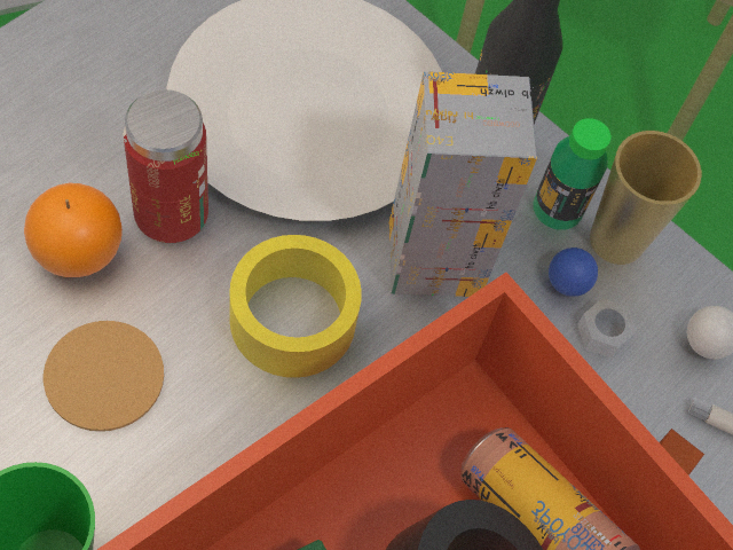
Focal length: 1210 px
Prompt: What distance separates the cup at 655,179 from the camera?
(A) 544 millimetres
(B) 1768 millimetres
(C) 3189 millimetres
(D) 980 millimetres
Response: D

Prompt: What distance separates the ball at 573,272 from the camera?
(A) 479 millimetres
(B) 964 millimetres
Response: B

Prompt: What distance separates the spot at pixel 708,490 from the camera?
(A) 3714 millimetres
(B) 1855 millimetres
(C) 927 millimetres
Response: C

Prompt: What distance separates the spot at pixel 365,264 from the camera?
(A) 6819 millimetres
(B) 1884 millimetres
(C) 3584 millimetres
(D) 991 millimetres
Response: D

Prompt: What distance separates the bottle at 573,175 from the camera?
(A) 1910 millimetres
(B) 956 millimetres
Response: B

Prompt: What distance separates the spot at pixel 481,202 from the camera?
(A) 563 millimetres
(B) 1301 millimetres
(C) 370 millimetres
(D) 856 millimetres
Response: D

